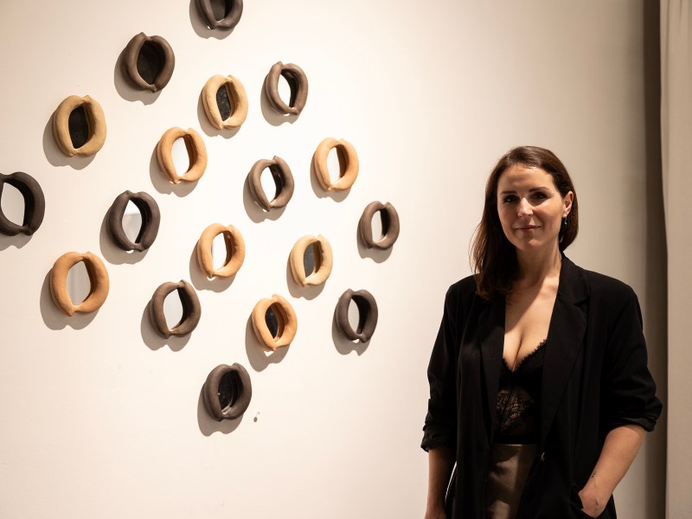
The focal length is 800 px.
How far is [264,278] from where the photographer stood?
1.97 meters

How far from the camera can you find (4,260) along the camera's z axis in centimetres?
158

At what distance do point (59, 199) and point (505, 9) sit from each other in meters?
1.61

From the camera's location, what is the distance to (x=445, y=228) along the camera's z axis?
2.41 metres

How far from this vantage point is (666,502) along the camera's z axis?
2.89 meters

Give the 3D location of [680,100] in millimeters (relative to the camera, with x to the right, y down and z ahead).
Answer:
(1187, -564, 2840)

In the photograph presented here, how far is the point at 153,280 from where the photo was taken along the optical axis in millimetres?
1786

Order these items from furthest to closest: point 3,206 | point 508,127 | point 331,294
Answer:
point 508,127 → point 331,294 → point 3,206

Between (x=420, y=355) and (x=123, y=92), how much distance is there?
3.67 feet

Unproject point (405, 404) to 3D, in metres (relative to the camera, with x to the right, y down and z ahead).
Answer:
(0.17, 0.41, 2.28)

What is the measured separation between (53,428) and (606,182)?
2.11 meters

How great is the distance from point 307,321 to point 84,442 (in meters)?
0.64

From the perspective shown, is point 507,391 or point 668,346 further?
point 668,346

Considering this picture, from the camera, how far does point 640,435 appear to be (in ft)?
5.41

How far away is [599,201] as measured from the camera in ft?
9.49

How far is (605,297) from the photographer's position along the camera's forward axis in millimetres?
1667

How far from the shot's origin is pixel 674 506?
2801 mm

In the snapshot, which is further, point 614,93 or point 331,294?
point 614,93

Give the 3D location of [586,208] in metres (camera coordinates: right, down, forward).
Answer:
(0.86, -0.18, 2.86)

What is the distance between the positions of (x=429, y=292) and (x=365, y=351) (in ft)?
0.96

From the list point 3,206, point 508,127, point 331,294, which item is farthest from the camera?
point 508,127

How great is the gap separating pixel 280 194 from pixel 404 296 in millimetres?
515
